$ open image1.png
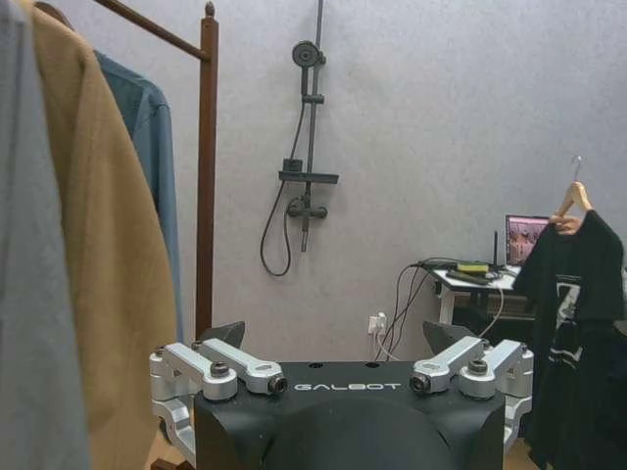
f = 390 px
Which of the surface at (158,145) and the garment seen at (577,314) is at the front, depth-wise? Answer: The surface at (158,145), by the look of it.
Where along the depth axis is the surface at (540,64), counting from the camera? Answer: Roughly 6.0 ft.
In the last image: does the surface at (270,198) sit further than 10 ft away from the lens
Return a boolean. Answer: False
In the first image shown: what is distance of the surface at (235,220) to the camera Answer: It's 6.4 ft away.
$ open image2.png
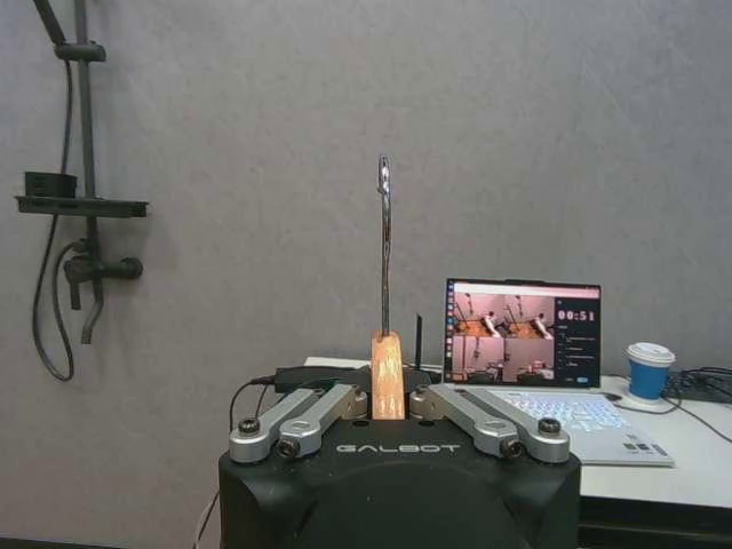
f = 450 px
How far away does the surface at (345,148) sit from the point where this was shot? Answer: 3.7 ft.
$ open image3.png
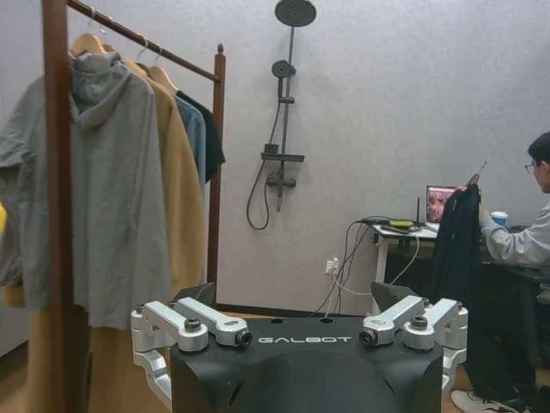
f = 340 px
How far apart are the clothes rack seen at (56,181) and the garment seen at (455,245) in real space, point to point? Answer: roughly 4.6 ft
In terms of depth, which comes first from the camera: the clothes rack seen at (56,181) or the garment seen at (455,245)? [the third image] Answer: The clothes rack is in front.
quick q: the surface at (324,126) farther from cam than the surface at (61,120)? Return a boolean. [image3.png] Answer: True
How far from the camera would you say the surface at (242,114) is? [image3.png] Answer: Its depth is about 7.5 ft.
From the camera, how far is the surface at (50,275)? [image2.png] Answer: I'd estimate 4.1 ft.
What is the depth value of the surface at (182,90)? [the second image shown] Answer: Depth: 3.7 ft.
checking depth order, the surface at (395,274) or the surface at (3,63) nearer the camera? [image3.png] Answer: The surface at (395,274), by the look of it.
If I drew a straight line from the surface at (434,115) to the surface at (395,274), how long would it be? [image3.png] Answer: About 3.5 ft apart.
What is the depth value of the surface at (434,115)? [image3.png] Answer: Close to 7.2 ft.
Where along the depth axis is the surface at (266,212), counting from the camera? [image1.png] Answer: Depth: 6.4 ft.
